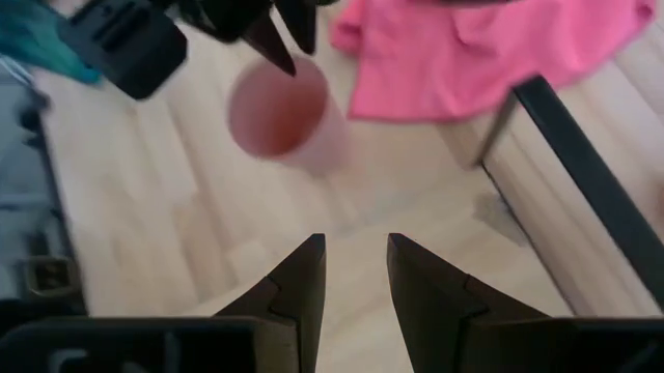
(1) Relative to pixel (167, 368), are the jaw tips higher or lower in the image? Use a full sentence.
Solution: In the image, the jaw tips appear higher than pixel (167, 368).
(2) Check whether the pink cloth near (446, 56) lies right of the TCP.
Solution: Yep
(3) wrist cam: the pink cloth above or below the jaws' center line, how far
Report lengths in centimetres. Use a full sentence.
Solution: The vertical component of the pink cloth's offset from the gripper axis, in the wrist image, is 6.2 cm up.
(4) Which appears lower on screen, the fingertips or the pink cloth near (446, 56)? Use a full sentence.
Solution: The fingertips are lower in the camera image.
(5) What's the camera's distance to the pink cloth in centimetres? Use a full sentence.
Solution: The z-distance from the camera to the pink cloth is 30.3 cm.
